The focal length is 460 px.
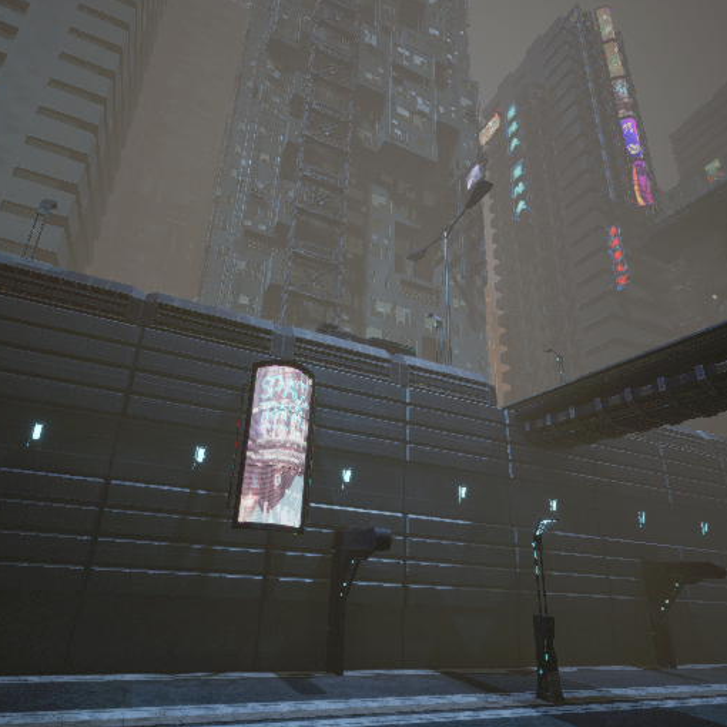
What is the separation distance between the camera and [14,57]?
34317 mm

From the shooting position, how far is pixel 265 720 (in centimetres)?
1041

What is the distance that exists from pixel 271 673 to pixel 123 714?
6112mm

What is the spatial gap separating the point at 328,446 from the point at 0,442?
11.7 metres

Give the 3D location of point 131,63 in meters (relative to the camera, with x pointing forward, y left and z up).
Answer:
(44.36, 22.44, 28.70)

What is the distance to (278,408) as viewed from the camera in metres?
18.7

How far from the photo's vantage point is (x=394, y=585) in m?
18.2

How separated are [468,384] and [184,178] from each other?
229ft

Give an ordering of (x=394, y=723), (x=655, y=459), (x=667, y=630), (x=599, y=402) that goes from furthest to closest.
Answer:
(x=655, y=459), (x=667, y=630), (x=599, y=402), (x=394, y=723)

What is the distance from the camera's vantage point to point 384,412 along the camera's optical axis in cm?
2102

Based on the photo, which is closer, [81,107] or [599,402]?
[599,402]

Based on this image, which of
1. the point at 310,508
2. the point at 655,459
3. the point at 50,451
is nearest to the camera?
the point at 50,451

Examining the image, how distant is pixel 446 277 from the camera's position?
30.8 meters

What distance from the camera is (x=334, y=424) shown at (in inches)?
773

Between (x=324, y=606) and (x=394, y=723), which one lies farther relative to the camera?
(x=324, y=606)

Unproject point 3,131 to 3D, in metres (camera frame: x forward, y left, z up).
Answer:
(31.81, 25.78, 16.48)

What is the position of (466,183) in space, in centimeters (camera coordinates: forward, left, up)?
(4834, -1012, 1790)

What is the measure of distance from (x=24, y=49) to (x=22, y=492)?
38.6 meters

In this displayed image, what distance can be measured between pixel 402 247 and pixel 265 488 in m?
35.9

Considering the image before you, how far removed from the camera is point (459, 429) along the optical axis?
22.7m

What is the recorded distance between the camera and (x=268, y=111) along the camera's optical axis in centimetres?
4452

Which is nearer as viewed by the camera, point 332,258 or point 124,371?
point 124,371

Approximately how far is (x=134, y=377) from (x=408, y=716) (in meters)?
14.1
